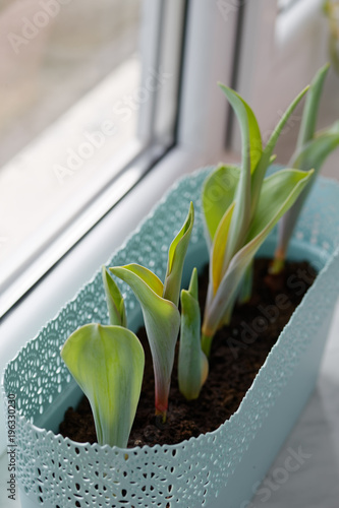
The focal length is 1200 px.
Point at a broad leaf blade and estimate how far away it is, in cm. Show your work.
Location: (246, 171)
Opposite edges: (226, 264), (246, 104)
Apparent size = √((246 − 226)² + (264 − 104)²) = 161 px
Actual size ≈ 9.8 cm
Depth = focal length × actual size / apparent size = 1200 × 9.8 / 161 = 73.0 cm
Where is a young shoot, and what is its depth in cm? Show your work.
Location: (242, 213)
Opposite edges: (208, 354), (301, 91)
Apparent size = √((301 − 208)² + (354 − 91)²) = 279 px
Actual size ≈ 17.5 cm
Depth = focal length × actual size / apparent size = 1200 × 17.5 / 279 = 75.3 cm
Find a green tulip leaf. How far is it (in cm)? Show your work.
Location: (305, 160)
Opposite edges: (279, 271), (328, 64)
Apparent size = √((328 − 279)² + (271 − 64)²) = 213 px
Actual size ≈ 14.5 cm
Depth = focal length × actual size / apparent size = 1200 × 14.5 / 213 = 81.7 cm
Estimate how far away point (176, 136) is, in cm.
104.2
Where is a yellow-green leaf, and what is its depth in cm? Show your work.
Location: (107, 377)
Opposite edges: (96, 324), (122, 447)
Apparent size = √((122 − 96)² + (447 − 324)²) = 126 px
Actual size ≈ 6.8 cm
Depth = focal length × actual size / apparent size = 1200 × 6.8 / 126 = 64.8 cm
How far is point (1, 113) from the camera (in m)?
0.851
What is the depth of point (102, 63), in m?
0.973
